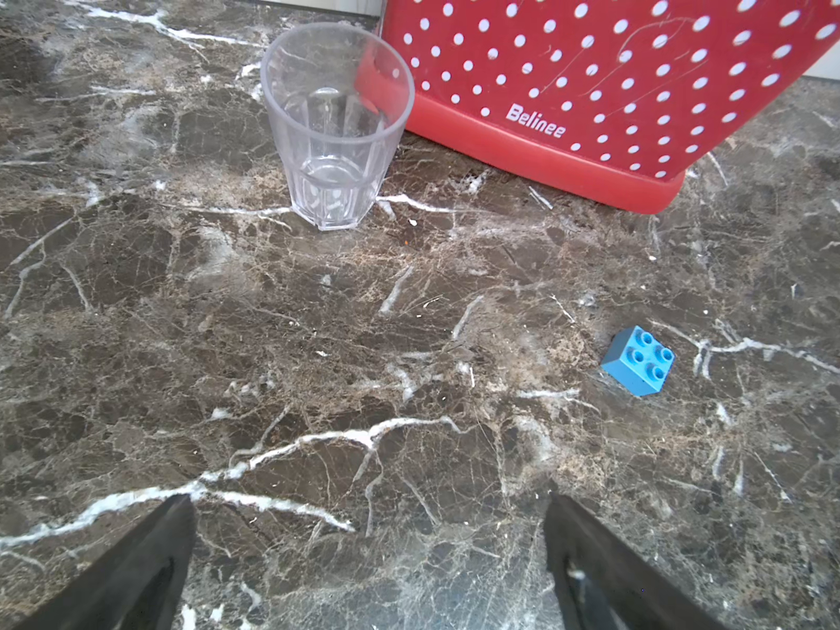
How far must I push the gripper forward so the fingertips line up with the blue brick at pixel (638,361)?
14cm.
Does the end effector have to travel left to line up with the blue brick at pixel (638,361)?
No.
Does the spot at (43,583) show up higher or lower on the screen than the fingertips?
Lower.
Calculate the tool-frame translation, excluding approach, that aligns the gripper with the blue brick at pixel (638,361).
Right by 18cm, down by 5cm.
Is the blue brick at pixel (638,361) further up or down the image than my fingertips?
Up.
